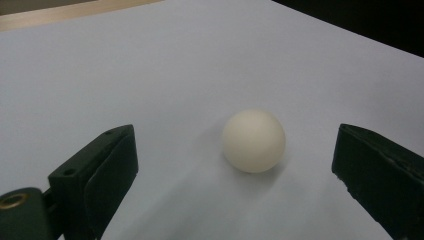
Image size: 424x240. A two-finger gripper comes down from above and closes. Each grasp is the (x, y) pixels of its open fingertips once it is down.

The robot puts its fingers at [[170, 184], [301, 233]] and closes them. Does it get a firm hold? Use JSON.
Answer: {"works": false, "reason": "misses"}

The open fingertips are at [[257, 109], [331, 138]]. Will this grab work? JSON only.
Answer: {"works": false, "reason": "misses"}

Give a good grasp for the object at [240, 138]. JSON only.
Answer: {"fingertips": [[209, 135], [291, 174]]}

